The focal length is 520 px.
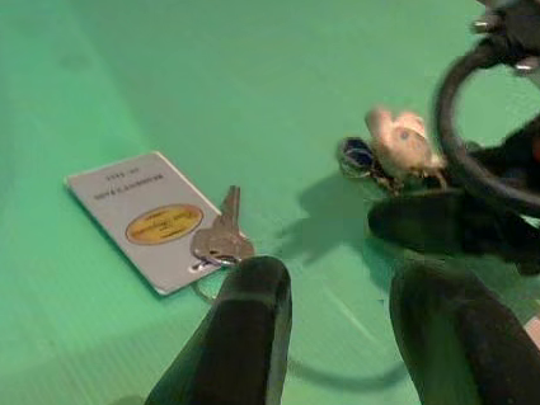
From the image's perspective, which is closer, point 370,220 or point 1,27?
point 370,220

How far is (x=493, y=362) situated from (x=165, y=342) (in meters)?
0.139

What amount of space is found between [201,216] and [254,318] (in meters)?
0.153

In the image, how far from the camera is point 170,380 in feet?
0.223

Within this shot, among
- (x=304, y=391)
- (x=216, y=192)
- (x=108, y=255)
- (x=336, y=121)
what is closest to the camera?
(x=304, y=391)

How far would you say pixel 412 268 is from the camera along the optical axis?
0.095 meters

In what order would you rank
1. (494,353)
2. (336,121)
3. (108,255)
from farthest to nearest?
(336,121)
(108,255)
(494,353)

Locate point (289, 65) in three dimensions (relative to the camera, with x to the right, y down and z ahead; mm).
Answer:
(12, -84, 327)

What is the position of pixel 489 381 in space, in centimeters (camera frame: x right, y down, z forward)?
(2.7, 2.2, 6.0)

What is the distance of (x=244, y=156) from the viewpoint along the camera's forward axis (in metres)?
0.259

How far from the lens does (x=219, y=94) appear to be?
29.3 centimetres

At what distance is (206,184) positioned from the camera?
0.241m

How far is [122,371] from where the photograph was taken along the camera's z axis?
0.172m

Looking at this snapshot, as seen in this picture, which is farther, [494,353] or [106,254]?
[106,254]

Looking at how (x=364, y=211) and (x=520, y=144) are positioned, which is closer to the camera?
(x=520, y=144)

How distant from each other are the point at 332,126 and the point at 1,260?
0.572ft

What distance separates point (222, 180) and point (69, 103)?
0.089 meters

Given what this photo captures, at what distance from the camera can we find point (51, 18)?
0.319m

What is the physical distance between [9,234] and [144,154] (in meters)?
0.069

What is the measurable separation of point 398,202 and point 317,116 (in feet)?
0.306

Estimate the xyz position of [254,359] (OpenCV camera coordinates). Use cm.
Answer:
(-0.2, 2.0, 6.6)

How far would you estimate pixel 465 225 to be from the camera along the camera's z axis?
0.640 ft

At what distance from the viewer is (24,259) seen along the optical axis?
198 mm
